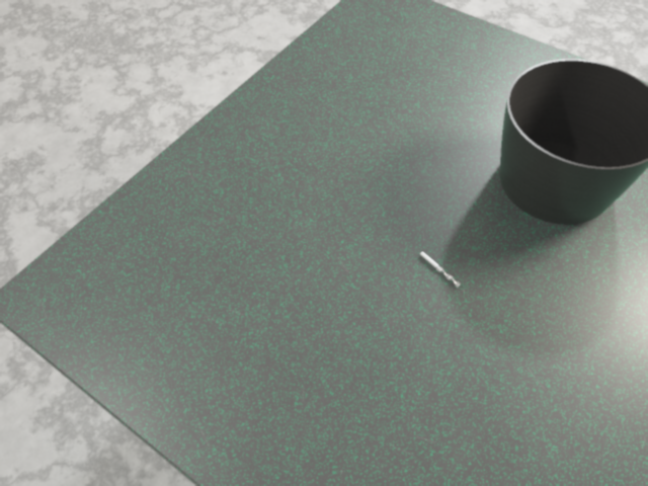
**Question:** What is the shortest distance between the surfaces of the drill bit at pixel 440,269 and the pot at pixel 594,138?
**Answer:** 17.4 centimeters.

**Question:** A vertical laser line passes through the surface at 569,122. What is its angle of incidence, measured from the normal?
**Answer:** 80 deg.

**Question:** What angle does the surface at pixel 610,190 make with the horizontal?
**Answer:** 82 deg.

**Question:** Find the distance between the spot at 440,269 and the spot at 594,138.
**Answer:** 36.8 centimeters.

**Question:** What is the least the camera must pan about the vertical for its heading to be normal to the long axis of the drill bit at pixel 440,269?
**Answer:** 49 deg.

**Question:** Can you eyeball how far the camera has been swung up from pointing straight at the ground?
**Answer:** 35 deg.

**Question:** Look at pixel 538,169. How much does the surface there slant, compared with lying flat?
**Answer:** 83 deg.

